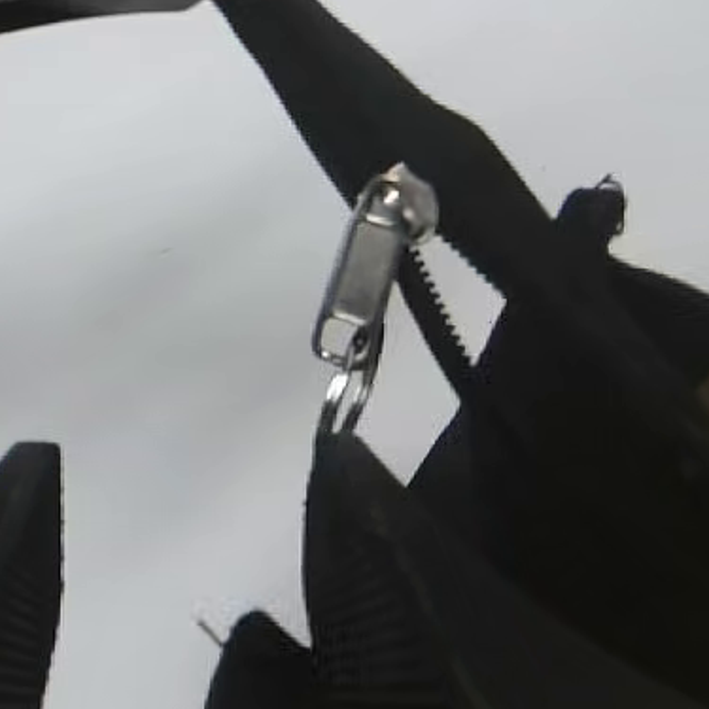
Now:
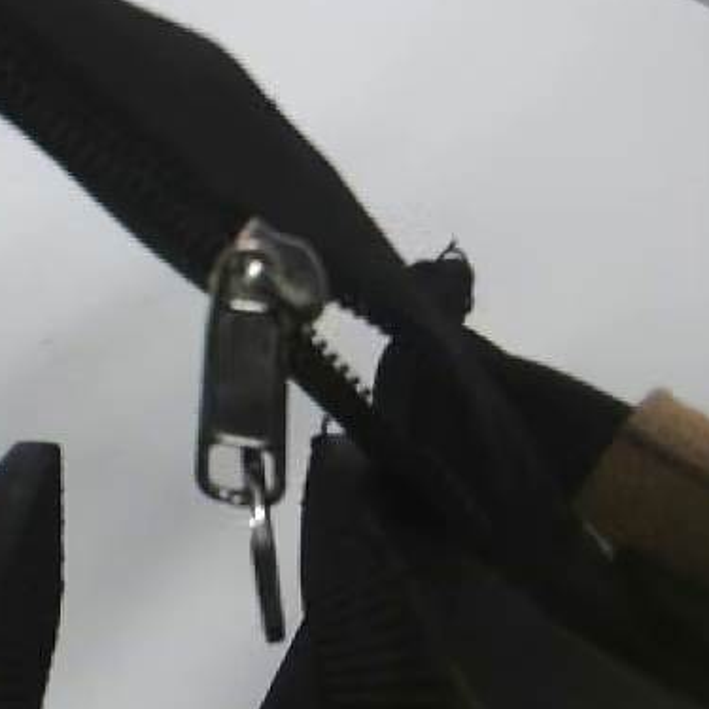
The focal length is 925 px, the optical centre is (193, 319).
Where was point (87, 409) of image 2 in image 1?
[204, 312]
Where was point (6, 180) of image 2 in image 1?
[135, 94]
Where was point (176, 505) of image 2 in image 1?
[283, 404]
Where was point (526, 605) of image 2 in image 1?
on the gripper
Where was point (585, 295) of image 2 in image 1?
[685, 241]
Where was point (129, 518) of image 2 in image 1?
[239, 412]
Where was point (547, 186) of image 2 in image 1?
[659, 133]
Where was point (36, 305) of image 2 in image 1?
[160, 214]
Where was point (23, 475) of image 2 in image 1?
on the gripper
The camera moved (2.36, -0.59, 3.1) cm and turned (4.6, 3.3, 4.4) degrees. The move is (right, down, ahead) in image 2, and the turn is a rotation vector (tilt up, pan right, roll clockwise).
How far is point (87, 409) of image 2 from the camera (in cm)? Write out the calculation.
Same point in image 1: (204, 312)
Lens distortion: small
Corrected for the turn = (204, 312) rotated by (-4.6, -3.3, -4.4) degrees = (153, 388)
Shift in x = 153 − 87 = 66 px
Pixels from centre = 153 − 193 = -40 px
Depth = (focal length × move right − pixels from centre × move ahead) / shift = (925 × 2.36 − (-40) × 3.1) / 66 = (2183 − (-124)) / 66 = 2307 / 66 = 35.0 cm
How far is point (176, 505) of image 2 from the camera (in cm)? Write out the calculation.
Same point in image 1: (283, 404)
Lens distortion: small
Corrected for the turn = (283, 404) rotated by (-4.6, -3.3, -4.4) degrees = (239, 474)
Shift in x = 239 − 176 = 63 px
Pixels from centre = 239 − 193 = 46 px
Depth = (focal length × move right − pixels from centre × move ahead) / shift = (925 × 2.36 − 46 × 3.1) / 63 = (2183 − 142.6) / 63 = 2040.4 / 63 = 32.4 cm
